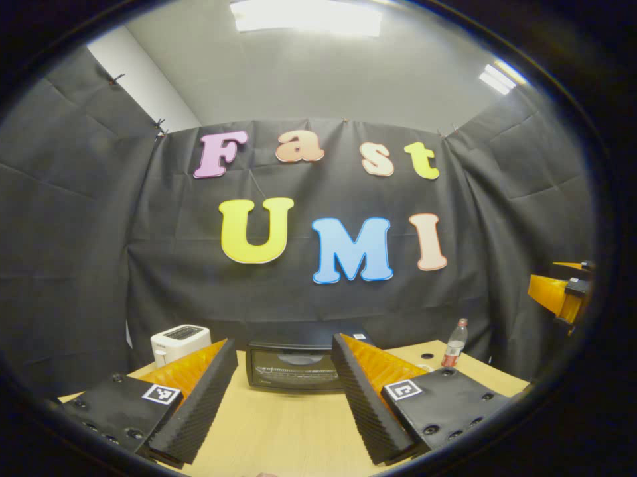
Measured from the camera, the closer of the spot at pixel (376, 224) and the black electric oven near (294, 366) is the black electric oven near (294, 366).
Measured from the camera, the closer of the spot at pixel (169, 110) and the white toaster near (180, 341) is the white toaster near (180, 341).
Measured from the camera, the closer of the spot at pixel (227, 103) and the spot at pixel (352, 248) is the spot at pixel (352, 248).
The camera depth at the spot at pixel (339, 234) is 98.1 centimetres.
